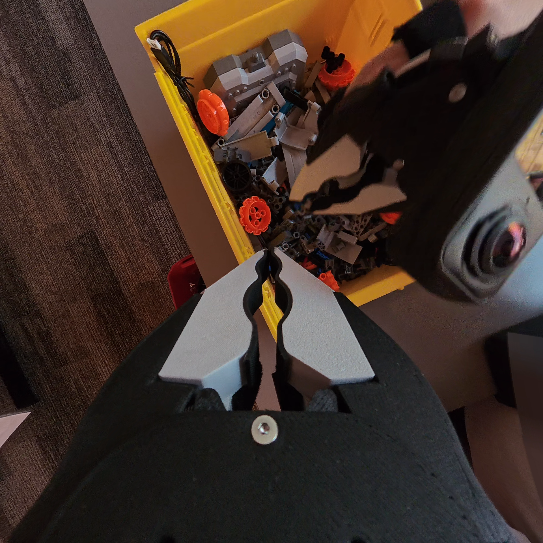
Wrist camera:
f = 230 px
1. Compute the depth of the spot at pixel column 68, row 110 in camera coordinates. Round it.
94cm
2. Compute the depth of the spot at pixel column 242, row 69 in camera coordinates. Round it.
21cm
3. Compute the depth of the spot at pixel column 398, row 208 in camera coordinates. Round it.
17cm
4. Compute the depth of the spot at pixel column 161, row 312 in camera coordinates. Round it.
101cm
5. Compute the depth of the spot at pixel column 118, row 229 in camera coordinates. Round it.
98cm
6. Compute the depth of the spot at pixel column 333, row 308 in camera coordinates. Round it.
9cm
